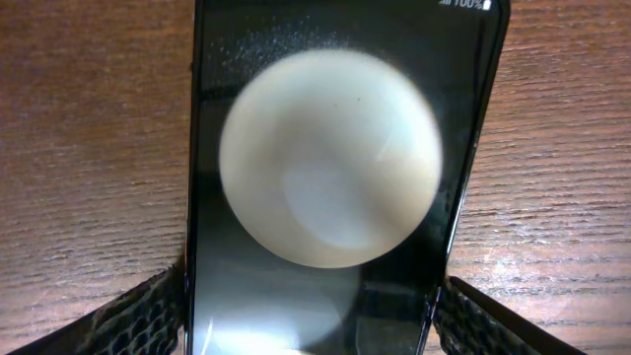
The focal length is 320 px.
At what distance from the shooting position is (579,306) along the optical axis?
0.097 m

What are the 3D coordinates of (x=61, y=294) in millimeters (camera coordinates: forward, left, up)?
(98, 79, -36)

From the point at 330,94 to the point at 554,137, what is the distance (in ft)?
0.203

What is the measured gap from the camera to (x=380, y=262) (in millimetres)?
93

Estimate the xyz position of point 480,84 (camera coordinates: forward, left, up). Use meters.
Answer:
(0.083, -0.043, 0.024)

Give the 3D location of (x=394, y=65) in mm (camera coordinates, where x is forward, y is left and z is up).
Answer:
(81, -20, 29)

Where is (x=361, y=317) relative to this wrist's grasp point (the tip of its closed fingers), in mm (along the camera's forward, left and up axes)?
(1, -15, -8)

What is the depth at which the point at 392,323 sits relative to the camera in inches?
3.83

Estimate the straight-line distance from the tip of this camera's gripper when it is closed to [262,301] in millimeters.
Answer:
15

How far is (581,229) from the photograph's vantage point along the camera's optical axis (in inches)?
3.61

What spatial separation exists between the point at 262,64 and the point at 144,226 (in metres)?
0.058

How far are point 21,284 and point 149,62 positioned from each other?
80 millimetres

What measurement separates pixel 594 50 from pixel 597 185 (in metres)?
0.036

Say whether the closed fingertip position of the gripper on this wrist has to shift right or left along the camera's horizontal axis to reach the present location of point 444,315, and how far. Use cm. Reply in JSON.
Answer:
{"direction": "right", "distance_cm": 3.9}

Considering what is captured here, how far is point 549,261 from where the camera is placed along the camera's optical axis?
9.4 centimetres

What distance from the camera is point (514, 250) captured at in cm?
9.4

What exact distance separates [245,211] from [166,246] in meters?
0.027

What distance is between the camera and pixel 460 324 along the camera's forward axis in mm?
86

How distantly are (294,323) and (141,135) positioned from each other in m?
0.070

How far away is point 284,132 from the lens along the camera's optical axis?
0.084 m

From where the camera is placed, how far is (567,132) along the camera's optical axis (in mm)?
85
